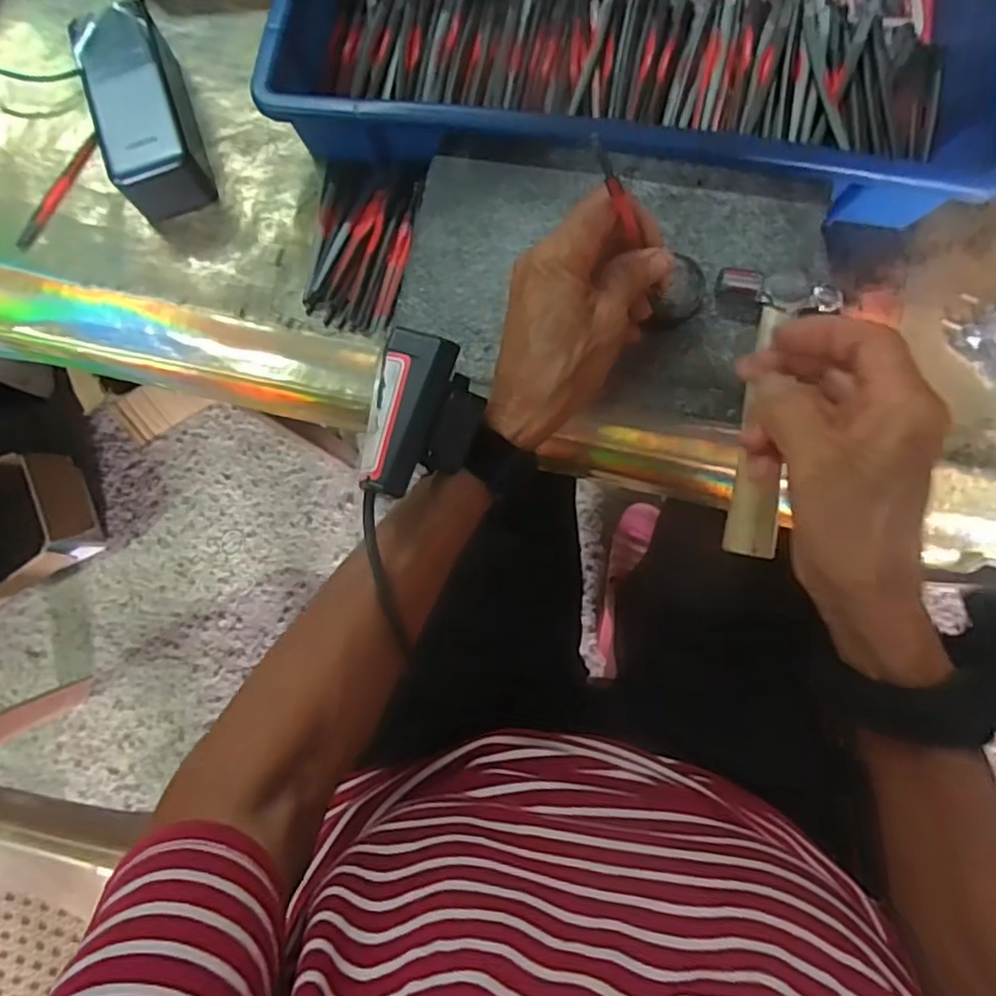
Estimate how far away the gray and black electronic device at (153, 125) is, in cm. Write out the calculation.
Endpoints: (111, 4), (174, 218)
Actual size ≈ 15.0 cm
Size in pixels = √((174 - 111)² + (218 - 4)²) = 223 px
Focal length ≈ 640 px
Depth = focal length · actual size / size in pixels = 640 · 15.0 / 223 = 43.0 cm
